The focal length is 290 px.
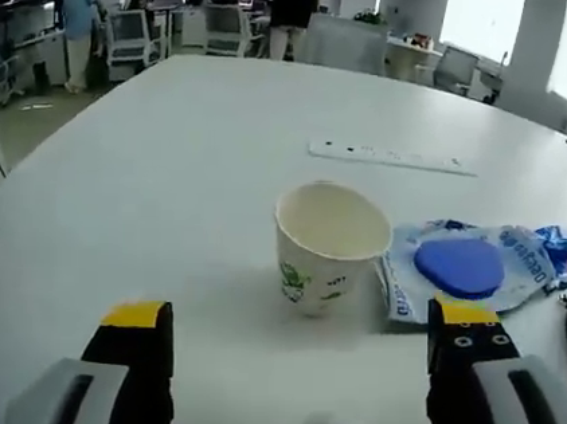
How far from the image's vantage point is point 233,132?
41.4 centimetres

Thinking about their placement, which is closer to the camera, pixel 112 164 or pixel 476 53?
pixel 112 164

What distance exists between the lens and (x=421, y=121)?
21.88 inches

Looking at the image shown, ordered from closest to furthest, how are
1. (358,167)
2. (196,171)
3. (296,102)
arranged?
1. (196,171)
2. (358,167)
3. (296,102)

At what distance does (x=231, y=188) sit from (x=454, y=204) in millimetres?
285

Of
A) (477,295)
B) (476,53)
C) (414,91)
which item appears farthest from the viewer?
(476,53)

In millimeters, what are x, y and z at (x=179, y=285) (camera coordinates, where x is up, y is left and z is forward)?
(-60, 84, 213)

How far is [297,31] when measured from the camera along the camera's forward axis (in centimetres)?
210.5

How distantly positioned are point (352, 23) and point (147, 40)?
193.2 centimetres

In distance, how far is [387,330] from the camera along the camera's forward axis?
197 mm

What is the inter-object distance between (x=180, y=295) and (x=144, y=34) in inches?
108.33

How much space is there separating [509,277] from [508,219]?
0.460 ft

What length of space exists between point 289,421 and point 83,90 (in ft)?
12.585

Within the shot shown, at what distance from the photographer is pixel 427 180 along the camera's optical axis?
1.206 feet

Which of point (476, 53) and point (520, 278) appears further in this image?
point (476, 53)

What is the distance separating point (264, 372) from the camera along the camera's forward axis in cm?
16.9

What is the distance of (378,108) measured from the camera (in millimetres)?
579

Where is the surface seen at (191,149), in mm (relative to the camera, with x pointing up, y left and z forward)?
(82, 126, 366)

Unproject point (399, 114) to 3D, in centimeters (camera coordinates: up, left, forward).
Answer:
(21.1, -25.6, 56.1)

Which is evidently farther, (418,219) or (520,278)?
(418,219)

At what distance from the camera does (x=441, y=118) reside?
1.945ft

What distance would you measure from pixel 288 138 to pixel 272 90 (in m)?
0.235

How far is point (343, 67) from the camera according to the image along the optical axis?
4.525ft
